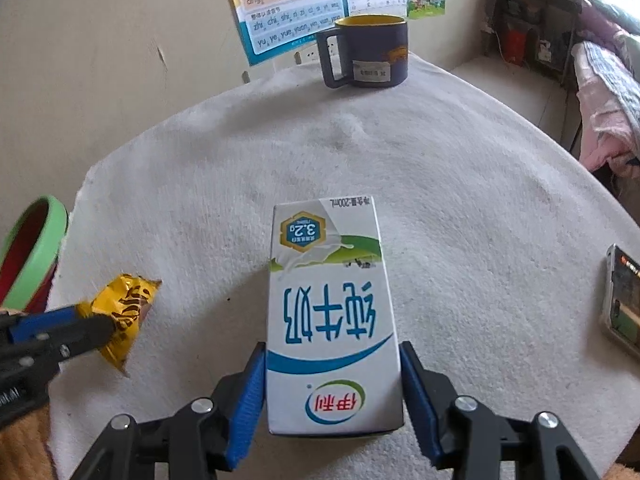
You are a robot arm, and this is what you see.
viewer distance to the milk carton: 10.4 centimeters
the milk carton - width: 4.9 centimeters
